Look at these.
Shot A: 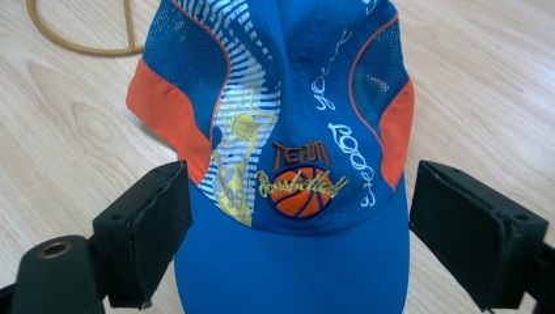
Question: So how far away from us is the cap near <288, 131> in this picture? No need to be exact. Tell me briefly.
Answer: The distance between the lens and the cap near <288, 131> is 13 centimeters.

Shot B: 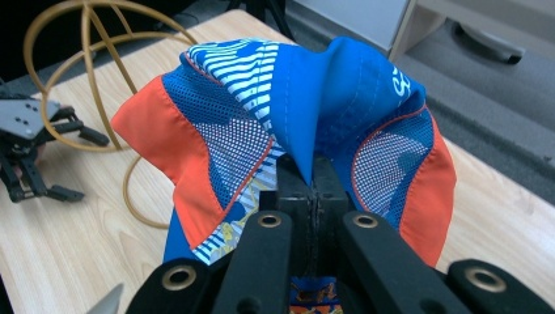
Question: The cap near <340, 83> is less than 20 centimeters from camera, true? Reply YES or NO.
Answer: YES

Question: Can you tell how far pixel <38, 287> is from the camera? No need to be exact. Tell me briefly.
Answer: Looking through the camera, pixel <38, 287> is about 33 centimeters away.

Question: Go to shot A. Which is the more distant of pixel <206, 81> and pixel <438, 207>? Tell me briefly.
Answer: Of pixel <206, 81> and pixel <438, 207>, the one sitting further away is pixel <206, 81>.

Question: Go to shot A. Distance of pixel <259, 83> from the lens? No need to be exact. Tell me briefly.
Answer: The depth of pixel <259, 83> is 14 centimeters.

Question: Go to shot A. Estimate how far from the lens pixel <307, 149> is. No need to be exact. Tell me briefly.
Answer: Pixel <307, 149> is at a depth of 13 centimeters.

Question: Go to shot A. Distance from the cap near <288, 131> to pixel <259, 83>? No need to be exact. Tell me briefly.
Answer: The real-world distance between pixel <259, 83> and the cap near <288, 131> is approximately 3 centimeters.

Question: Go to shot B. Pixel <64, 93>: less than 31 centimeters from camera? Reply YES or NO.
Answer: NO

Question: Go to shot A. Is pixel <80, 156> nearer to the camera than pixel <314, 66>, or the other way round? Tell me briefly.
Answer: Of pixel <314, 66> and pixel <80, 156>, the shallower in depth is pixel <314, 66>.

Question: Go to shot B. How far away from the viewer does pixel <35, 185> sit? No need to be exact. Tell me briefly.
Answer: The distance between the lens and pixel <35, 185> is 35 centimeters.

